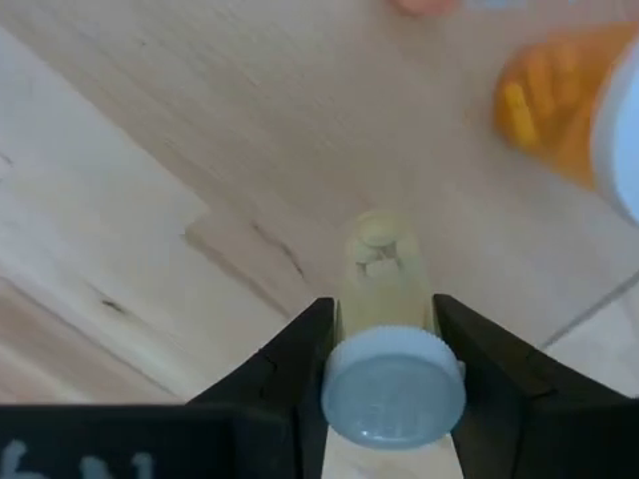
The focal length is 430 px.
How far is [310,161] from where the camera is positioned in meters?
0.15

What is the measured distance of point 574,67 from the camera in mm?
113

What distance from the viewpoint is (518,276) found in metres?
0.17

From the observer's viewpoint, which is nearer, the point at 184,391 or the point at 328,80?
the point at 328,80

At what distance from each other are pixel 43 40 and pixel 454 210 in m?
0.18

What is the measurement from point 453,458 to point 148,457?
265 mm

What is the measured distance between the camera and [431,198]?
0.16 metres

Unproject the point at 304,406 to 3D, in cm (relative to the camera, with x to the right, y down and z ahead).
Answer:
(-0.2, 2.6, 6.7)

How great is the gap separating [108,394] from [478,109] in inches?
9.16

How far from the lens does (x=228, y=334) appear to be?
225 millimetres

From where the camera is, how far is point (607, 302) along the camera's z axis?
219mm

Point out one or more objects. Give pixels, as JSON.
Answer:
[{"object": "small yellowish medicine bottle", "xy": [376, 266]}]

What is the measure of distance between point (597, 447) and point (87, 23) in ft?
0.68

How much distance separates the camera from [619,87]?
0.08m

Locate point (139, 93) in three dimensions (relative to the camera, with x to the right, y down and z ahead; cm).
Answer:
(-7.6, -6.1, 18.3)

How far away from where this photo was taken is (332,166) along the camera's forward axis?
15.0 cm

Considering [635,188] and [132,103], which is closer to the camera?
[635,188]

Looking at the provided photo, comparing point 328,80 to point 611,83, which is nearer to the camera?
point 611,83
